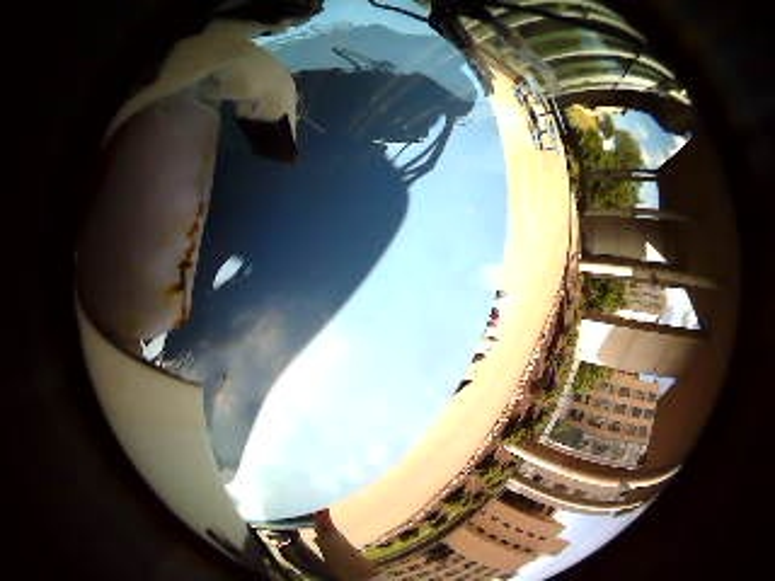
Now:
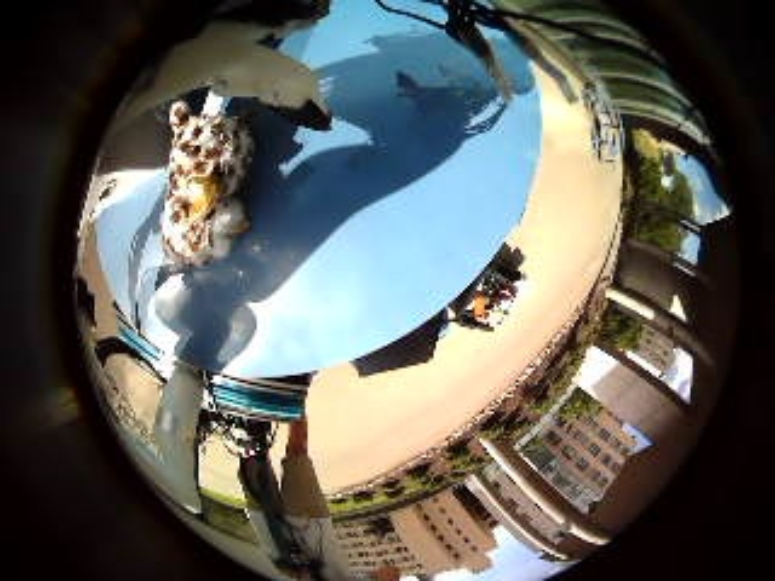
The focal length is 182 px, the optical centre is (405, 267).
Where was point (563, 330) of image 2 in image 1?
[549, 319]
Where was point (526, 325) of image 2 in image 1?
[515, 331]
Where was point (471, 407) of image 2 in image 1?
[484, 424]
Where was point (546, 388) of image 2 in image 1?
[552, 376]
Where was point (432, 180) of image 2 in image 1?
[357, 338]
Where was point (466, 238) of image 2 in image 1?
[433, 370]
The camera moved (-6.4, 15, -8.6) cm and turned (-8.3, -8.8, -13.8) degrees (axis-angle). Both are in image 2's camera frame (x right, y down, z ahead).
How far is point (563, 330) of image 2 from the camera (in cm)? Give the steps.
In image 1: (549, 319)
Lens distortion: too large to triangulate
Depth by eye ~ 353.9 cm
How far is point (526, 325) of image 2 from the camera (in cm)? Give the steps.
In image 1: (515, 331)
Lens distortion: too large to triangulate
Depth by eye ~ 230.9 cm
